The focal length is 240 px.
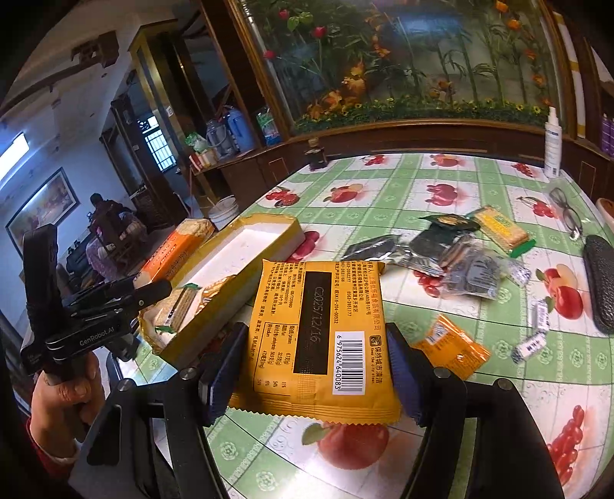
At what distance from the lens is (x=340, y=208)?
0.440m

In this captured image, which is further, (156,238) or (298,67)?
(156,238)

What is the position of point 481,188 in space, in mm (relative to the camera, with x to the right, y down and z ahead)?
(325, -148, 356)

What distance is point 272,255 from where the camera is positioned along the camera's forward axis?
0.338 m

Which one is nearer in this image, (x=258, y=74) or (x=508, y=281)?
(x=508, y=281)

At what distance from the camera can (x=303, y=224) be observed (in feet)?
1.430

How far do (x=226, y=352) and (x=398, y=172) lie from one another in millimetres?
526

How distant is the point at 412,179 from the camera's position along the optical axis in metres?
0.450

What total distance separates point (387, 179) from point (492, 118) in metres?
0.960

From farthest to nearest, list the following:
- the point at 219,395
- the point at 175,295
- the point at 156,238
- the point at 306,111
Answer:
the point at 156,238 → the point at 306,111 → the point at 175,295 → the point at 219,395

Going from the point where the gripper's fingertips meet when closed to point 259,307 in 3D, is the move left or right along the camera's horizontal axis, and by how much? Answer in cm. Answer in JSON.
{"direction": "left", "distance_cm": 3.0}

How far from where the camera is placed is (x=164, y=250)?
0.212 m

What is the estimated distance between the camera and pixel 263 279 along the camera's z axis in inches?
5.30

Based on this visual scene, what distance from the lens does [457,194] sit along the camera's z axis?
36.2cm

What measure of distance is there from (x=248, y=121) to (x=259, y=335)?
174.0 cm

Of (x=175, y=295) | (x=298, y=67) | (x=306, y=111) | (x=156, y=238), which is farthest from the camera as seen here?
(x=156, y=238)

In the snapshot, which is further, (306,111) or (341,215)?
(306,111)

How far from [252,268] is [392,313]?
0.189 m

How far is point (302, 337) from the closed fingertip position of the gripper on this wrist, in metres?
0.022

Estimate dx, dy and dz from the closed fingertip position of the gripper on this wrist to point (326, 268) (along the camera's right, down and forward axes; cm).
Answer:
(0.7, -3.4, 0.8)

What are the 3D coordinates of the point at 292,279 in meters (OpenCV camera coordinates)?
(-0.012, 0.008, 0.133)

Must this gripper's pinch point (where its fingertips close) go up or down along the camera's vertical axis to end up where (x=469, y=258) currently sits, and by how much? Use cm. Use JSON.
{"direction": "up", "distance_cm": 4.3}

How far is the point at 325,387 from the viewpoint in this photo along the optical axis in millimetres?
91

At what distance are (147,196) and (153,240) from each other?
785 millimetres

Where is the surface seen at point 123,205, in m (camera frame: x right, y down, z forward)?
(-3.689, -1.143, 3.402)

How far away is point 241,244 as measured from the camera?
0.454m

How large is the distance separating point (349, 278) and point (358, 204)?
33.1 centimetres
